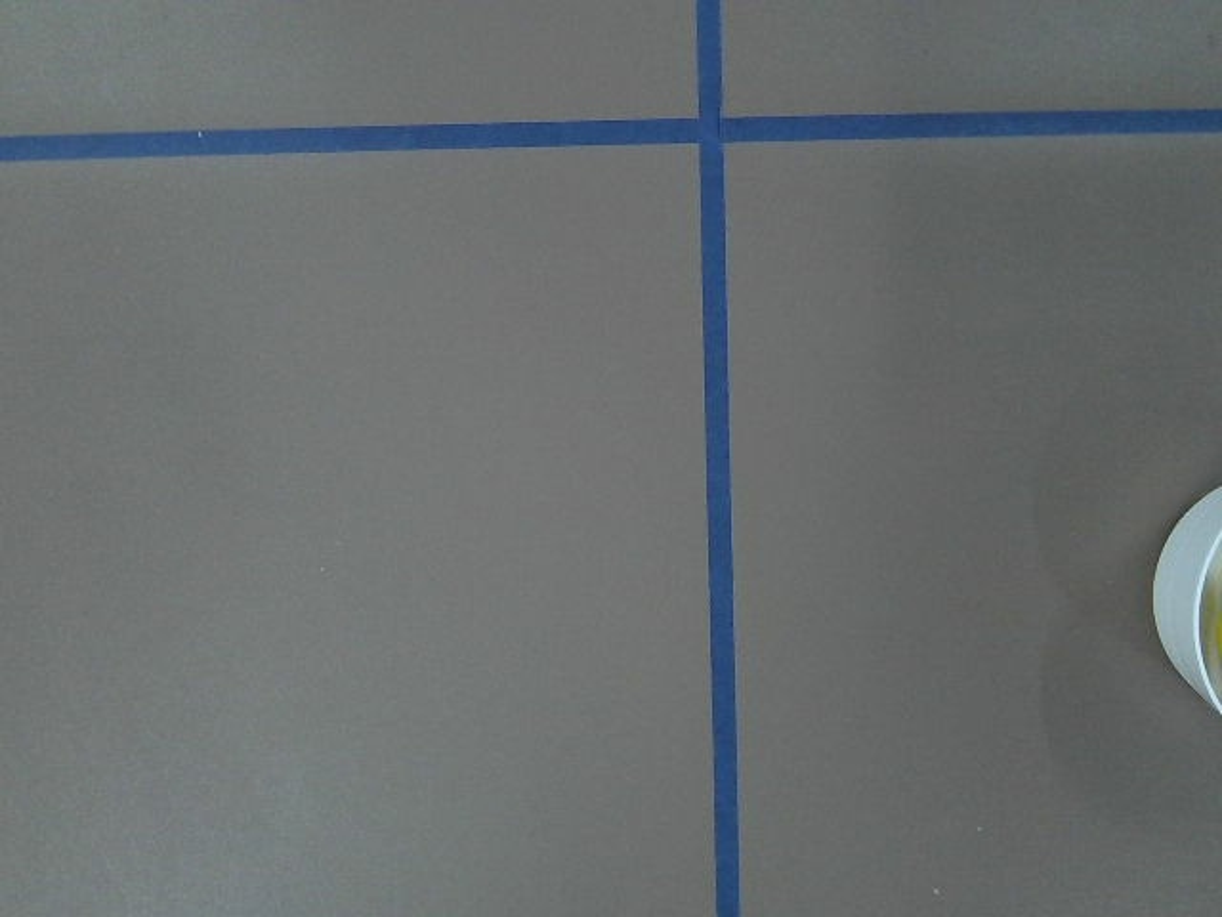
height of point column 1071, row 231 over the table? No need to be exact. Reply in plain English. Its height is 0 centimeters.
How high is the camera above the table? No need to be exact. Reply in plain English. It's 36 centimeters up.
